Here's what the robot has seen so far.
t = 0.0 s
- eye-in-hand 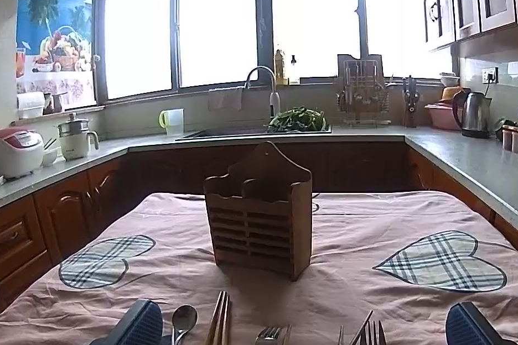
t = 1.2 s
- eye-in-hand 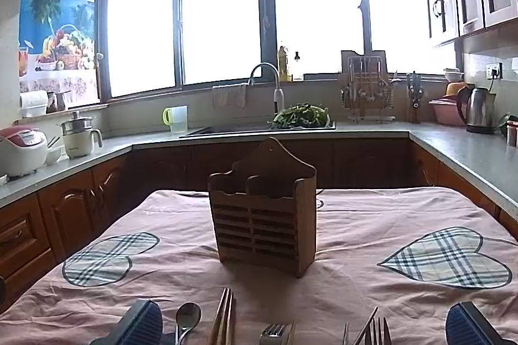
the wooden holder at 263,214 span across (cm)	15.9
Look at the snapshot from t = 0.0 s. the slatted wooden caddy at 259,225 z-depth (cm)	47.6
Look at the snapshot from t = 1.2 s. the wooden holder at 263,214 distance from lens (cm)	46.9
